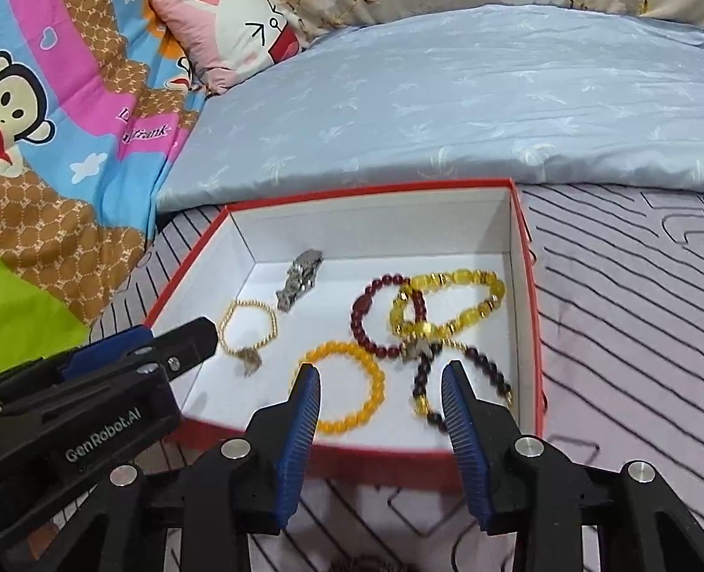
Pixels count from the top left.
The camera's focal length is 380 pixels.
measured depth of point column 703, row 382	152 mm
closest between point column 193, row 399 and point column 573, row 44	point column 193, row 399
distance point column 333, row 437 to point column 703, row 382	226 mm
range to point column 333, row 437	207 mm
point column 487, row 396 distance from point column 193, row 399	198 mm
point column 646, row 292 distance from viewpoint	208 mm
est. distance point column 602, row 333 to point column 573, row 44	659 mm
